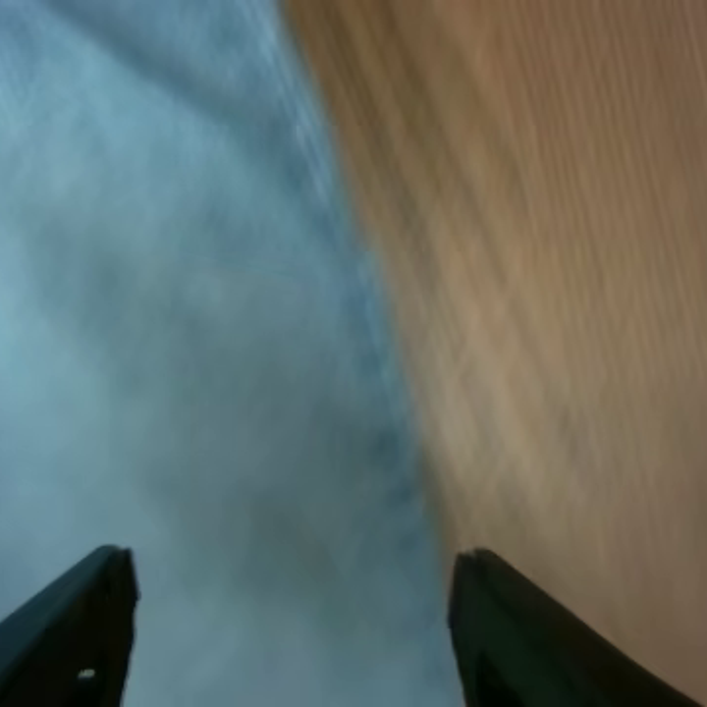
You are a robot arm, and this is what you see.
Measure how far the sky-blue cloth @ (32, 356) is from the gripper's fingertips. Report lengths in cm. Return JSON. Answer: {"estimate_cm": 17.4}
